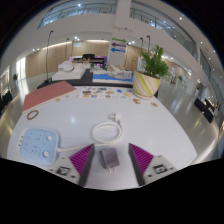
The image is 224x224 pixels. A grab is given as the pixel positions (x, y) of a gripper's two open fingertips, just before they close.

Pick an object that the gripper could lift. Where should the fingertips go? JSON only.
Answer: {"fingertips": [[99, 123], [108, 129]]}

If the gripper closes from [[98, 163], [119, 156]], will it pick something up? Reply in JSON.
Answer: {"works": true}

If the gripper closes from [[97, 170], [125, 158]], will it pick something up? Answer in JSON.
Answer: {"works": true}

